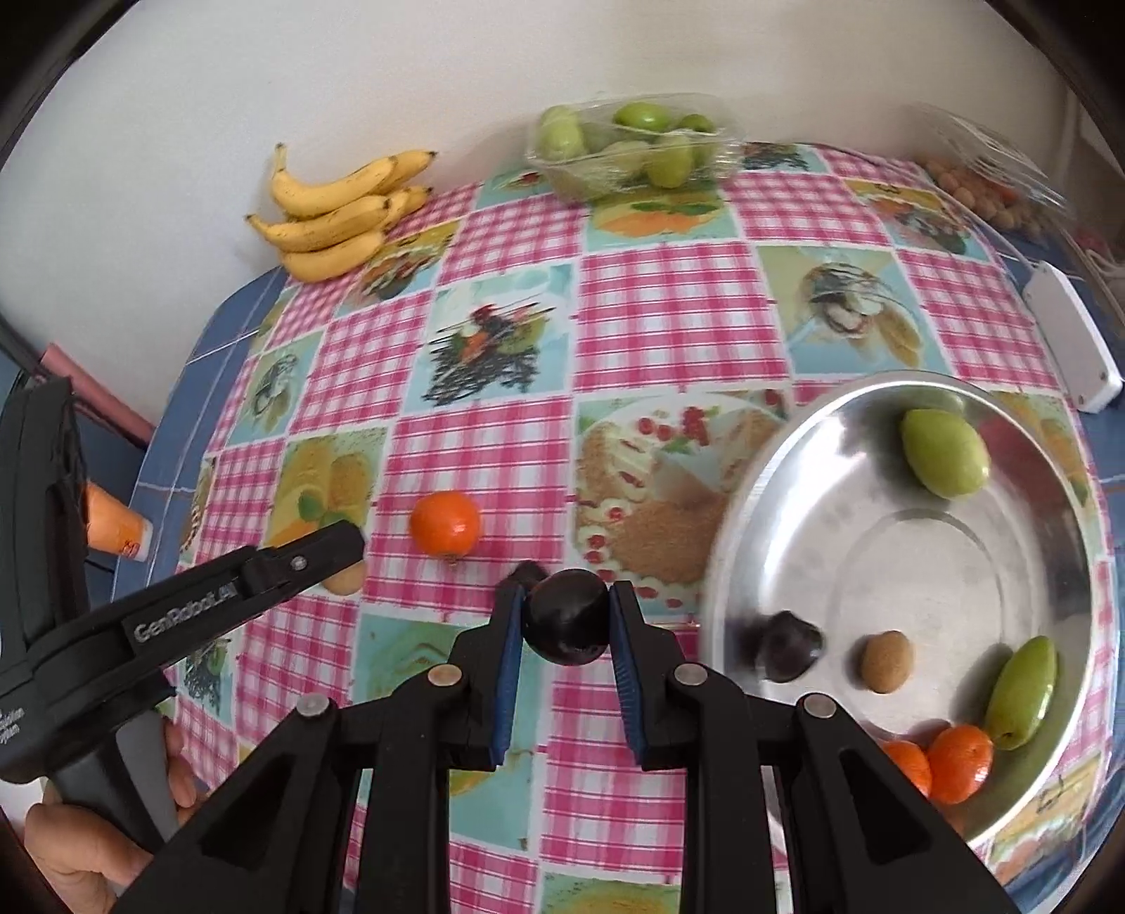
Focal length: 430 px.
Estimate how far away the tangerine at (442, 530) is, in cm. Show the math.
Actual span ≈ 3.3 cm
Edges: (433, 555), (457, 491)
Span in pixels = √((457 - 433)² + (555 - 491)²) = 68 px
Depth = focal length × actual span / span in pixels = 430 × 3.3 / 68 = 20.9 cm
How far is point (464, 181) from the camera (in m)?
0.40
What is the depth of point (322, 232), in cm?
35.1
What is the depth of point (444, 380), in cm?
27.4
